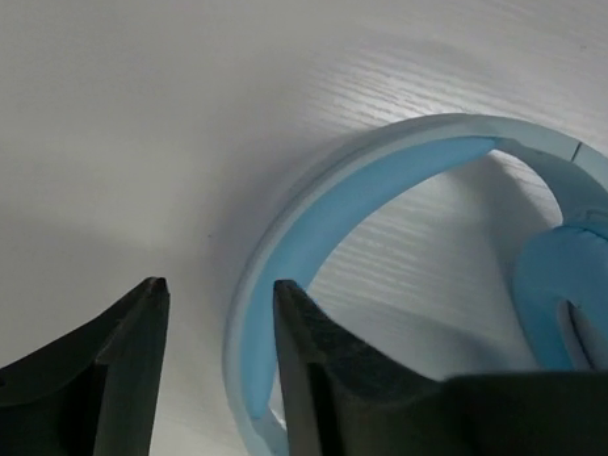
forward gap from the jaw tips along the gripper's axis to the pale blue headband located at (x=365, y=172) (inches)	2.1
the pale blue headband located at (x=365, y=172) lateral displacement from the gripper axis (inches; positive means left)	-2.1
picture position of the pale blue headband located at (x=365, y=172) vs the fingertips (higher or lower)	higher
